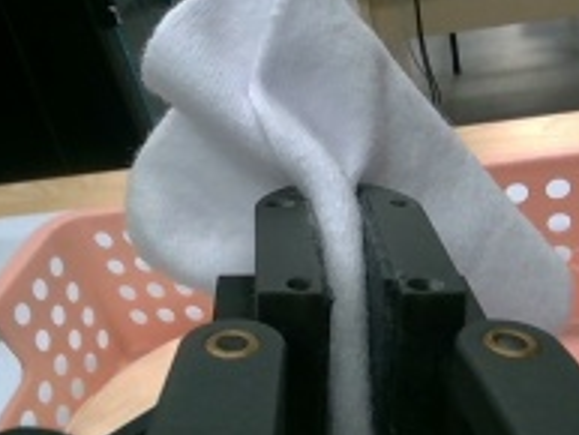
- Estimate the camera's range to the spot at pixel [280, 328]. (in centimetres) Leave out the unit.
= 7.8
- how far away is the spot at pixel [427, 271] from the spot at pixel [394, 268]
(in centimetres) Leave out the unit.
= 0.4
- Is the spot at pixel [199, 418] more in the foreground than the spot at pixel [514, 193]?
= Yep
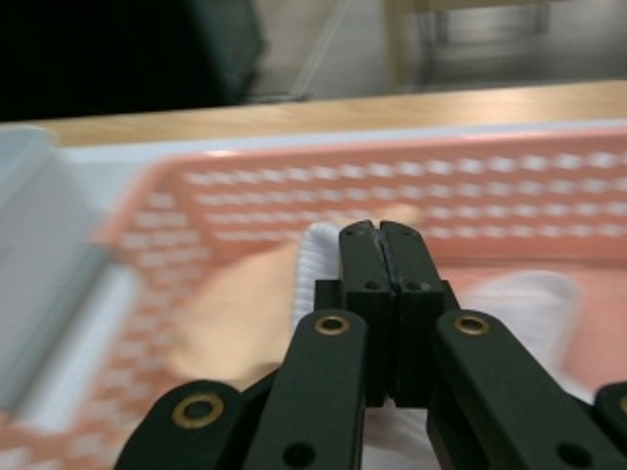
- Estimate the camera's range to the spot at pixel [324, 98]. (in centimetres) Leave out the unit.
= 172.8
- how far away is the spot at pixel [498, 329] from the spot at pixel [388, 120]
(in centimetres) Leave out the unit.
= 34.7
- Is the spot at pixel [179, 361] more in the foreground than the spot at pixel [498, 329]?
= Nope
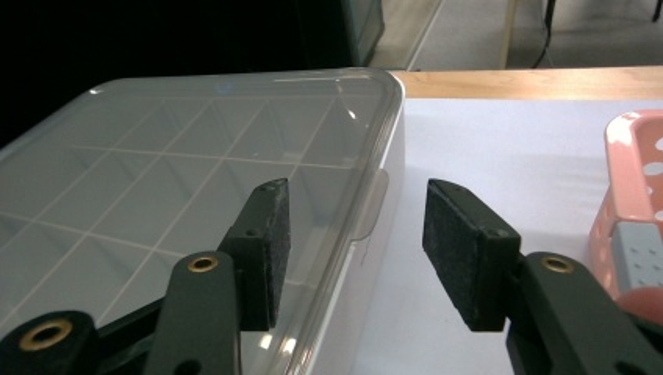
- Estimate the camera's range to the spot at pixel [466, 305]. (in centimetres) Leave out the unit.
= 8.2
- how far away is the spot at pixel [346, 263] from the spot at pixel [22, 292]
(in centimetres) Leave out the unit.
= 20.0
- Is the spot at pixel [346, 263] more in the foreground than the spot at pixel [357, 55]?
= Yep
